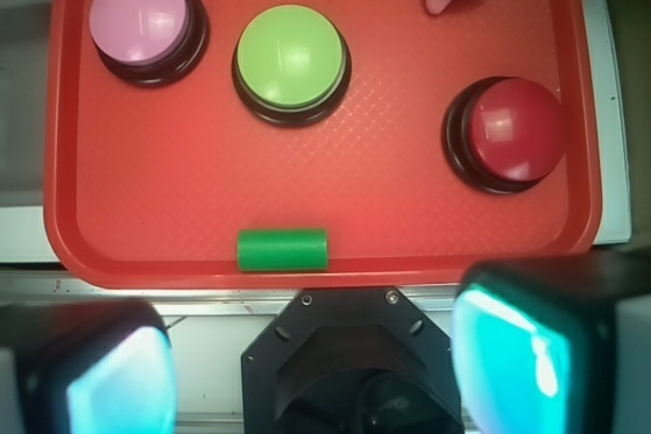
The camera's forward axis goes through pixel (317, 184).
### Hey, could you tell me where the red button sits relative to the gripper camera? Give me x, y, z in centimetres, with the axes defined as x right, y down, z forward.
(13.3, -3.6, 25.5)

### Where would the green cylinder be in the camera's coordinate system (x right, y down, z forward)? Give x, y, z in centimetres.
(-2.4, 4.2, 25.5)

